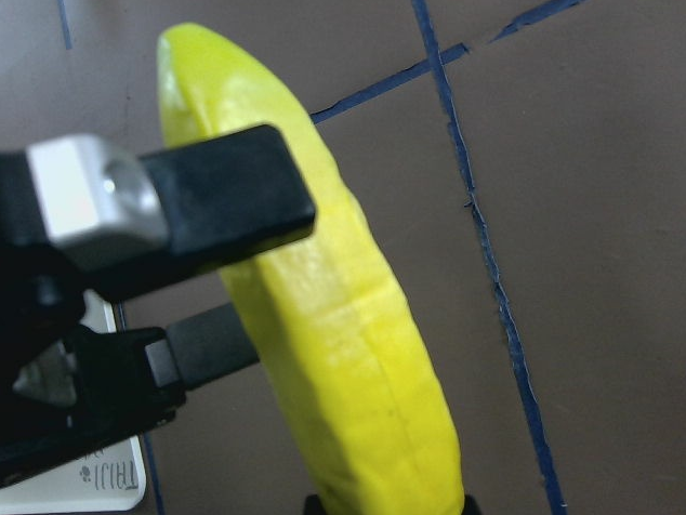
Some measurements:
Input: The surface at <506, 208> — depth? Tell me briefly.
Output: The depth of the surface at <506, 208> is 36 cm.
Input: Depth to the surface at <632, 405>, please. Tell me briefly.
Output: The surface at <632, 405> is at a depth of 32 cm.
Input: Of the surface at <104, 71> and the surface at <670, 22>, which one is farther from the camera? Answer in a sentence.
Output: Of the two, the surface at <670, 22> and the surface at <104, 71>, the farther is the surface at <104, 71>.
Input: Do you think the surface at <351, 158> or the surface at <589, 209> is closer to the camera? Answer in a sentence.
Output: Of the surface at <351, 158> and the surface at <589, 209>, the shallower in depth is the surface at <589, 209>.
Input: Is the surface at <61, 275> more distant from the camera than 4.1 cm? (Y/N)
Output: Y
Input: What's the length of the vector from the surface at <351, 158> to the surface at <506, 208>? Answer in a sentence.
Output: The estimated distance from the surface at <506, 208> to the surface at <351, 158> is 13 cm.
